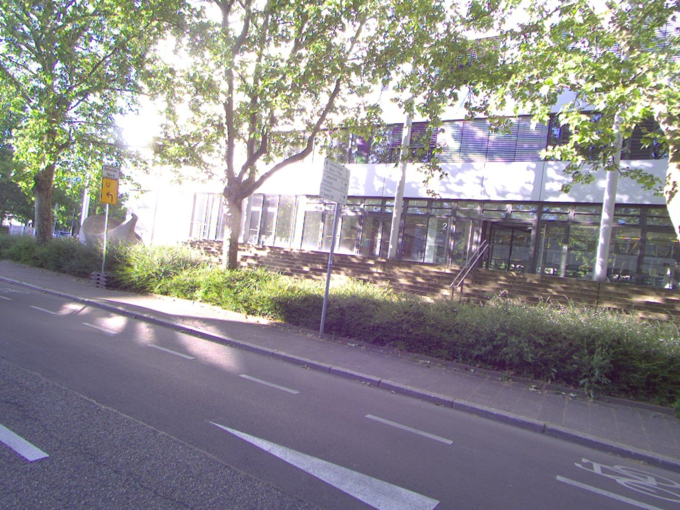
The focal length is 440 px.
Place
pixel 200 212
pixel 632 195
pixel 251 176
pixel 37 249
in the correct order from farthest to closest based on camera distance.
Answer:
pixel 200 212 > pixel 632 195 > pixel 37 249 > pixel 251 176

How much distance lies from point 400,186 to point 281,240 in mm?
12921

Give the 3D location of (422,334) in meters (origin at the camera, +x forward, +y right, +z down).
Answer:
(8.49, 1.59, 1.47)

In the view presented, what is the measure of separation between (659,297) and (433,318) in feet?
30.0

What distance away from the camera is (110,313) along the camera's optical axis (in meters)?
9.56

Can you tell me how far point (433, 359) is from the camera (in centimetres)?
819

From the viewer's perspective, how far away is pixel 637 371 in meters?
6.78

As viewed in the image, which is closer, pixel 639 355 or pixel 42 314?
pixel 639 355

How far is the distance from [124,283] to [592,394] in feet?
38.8

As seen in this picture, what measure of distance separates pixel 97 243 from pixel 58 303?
484cm

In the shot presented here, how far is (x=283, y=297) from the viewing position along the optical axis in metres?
10.2

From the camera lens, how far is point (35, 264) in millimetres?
15559

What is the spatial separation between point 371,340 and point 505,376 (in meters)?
2.57

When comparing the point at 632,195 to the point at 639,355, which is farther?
the point at 632,195

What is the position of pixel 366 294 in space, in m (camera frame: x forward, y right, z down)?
(10.43, 0.61, 0.91)

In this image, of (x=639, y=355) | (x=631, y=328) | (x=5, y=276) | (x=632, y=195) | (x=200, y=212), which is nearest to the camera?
(x=639, y=355)

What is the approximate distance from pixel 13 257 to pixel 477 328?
17.3m

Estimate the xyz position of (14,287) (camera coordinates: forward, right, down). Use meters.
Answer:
(11.88, -9.08, 0.86)

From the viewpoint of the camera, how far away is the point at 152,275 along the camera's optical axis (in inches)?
480

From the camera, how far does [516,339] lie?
24.3 feet

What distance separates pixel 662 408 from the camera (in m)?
6.46

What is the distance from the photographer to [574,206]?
62.7ft

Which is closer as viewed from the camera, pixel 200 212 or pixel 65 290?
pixel 65 290
